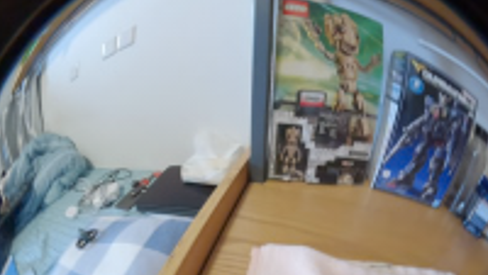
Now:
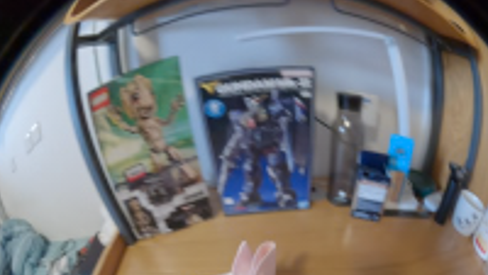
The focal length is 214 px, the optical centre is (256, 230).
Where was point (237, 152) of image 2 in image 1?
[417, 132]
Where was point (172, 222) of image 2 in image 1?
[322, 172]
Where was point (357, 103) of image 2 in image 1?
[487, 137]
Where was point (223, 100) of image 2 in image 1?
[424, 83]
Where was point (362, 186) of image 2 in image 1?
[481, 203]
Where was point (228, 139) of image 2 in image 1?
[416, 117]
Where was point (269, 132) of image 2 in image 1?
[444, 129]
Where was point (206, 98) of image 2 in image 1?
[412, 73]
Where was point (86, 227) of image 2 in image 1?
[154, 159]
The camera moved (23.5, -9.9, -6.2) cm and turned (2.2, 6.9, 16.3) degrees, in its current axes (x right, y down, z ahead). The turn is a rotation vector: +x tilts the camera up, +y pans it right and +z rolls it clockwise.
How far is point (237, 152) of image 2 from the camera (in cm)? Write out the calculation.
Match in image 1: (417, 132)
Lens distortion: too large to triangulate
Estimated depth ≈ 37.1 cm
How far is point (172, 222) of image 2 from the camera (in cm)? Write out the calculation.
Match in image 1: (322, 172)
Lens distortion: too large to triangulate
Estimated depth ≈ 45.2 cm
